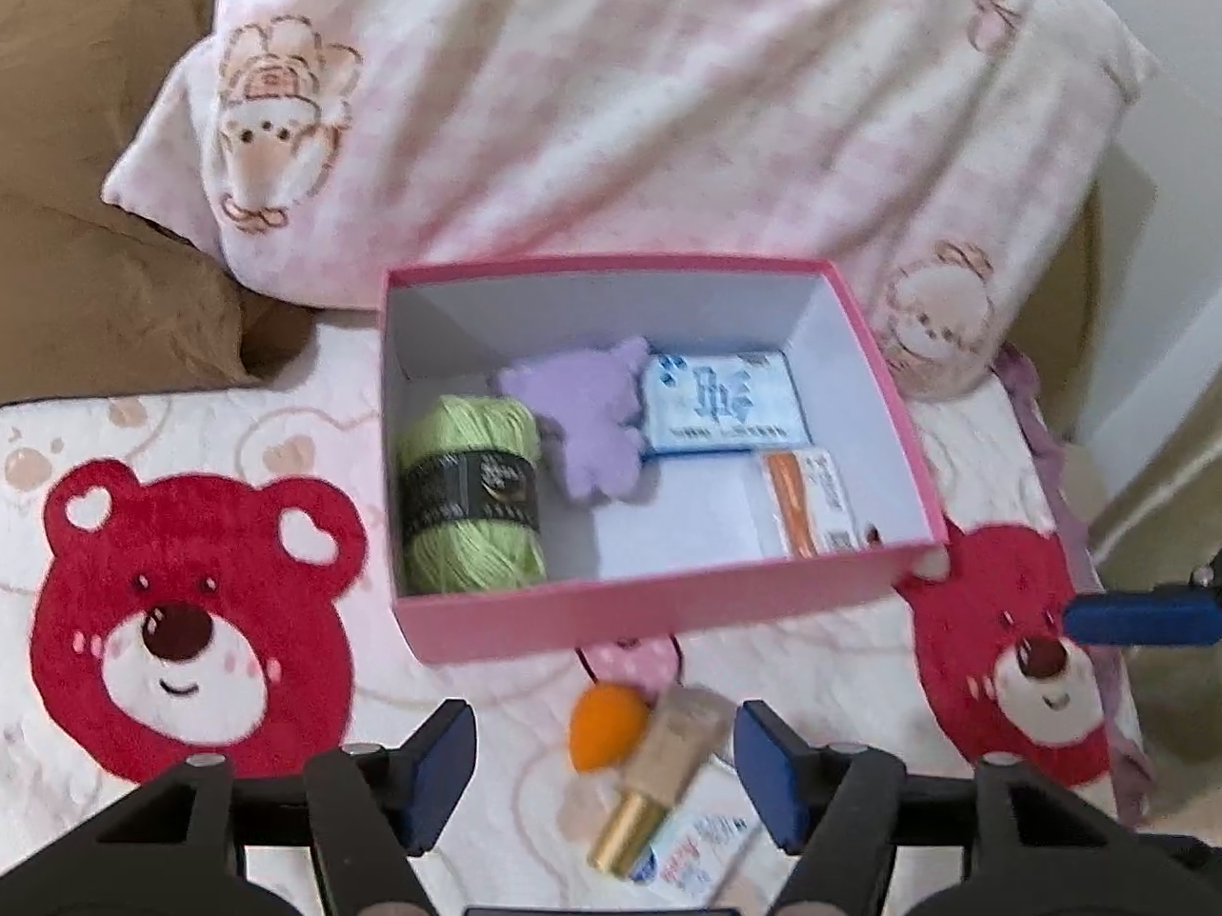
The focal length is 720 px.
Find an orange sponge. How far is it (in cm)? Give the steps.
Pixel: (609, 720)
Edge pixels: (606, 767), (611, 683)
Apparent size = √((611 - 606)² + (767 - 683)²) = 84 px
True size ≈ 4.5 cm
Depth = focal length × true size / apparent size = 720 × 4.5 / 84 = 38.6 cm
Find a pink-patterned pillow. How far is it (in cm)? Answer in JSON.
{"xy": [911, 123], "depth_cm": 35.9}
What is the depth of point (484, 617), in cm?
32.8
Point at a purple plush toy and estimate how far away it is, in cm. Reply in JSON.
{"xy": [582, 398], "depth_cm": 43.4}
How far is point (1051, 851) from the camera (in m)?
0.06
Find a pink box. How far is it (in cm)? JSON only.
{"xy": [603, 299], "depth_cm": 42.6}
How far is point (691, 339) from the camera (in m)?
0.47
